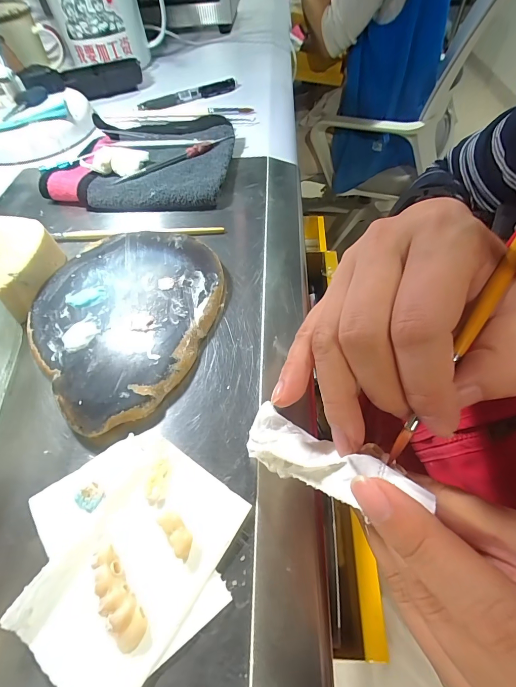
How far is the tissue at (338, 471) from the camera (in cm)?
14.5
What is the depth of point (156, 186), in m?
0.318
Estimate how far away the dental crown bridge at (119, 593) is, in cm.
13.5
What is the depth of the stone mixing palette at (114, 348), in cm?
22.1
